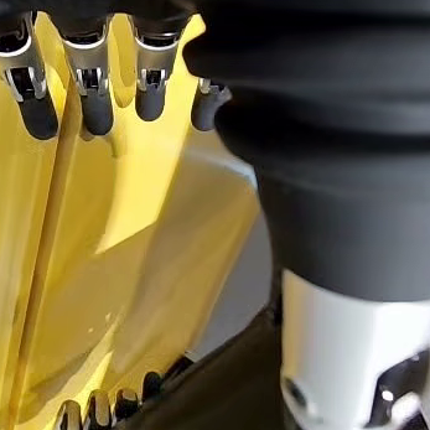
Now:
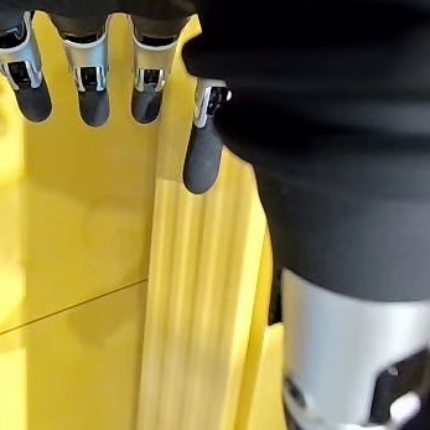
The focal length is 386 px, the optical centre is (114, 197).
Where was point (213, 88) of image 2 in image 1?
on the gripper
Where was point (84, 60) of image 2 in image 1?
on the gripper
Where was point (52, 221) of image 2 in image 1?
out of view
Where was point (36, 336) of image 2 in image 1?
out of view
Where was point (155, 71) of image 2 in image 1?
on the gripper
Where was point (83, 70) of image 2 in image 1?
on the gripper
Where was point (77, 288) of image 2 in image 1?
out of view
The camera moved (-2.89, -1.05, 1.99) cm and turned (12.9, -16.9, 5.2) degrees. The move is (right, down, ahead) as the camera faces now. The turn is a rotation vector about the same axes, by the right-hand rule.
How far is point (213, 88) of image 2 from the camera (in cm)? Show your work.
Match in image 1: it moves with the camera, so can't triangulate
Depth ≈ 14.1 cm
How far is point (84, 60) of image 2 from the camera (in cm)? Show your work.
Match in image 1: it moves with the camera, so can't triangulate
Depth ≈ 15.0 cm
